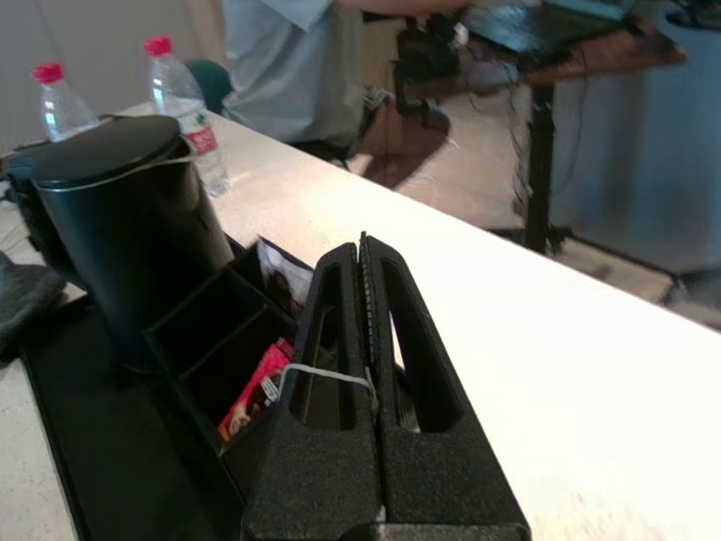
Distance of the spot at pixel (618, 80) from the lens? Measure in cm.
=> approx. 151.1 cm
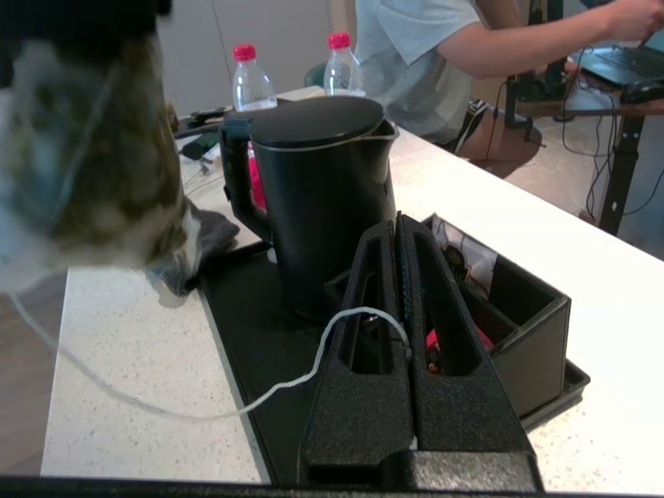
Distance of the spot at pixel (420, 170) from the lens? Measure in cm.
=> approx. 70.6 cm
